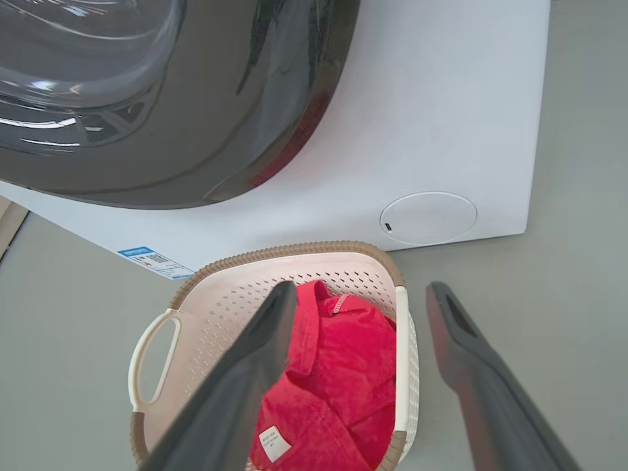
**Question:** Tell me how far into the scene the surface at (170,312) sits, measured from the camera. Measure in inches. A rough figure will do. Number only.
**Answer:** 16

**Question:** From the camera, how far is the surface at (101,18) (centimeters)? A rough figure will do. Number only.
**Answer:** 24

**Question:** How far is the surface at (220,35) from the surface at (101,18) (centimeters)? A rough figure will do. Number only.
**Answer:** 13

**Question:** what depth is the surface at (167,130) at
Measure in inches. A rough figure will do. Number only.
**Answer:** 10

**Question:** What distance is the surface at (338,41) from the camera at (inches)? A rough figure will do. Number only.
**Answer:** 6

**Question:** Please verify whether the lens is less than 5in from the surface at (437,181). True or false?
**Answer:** false

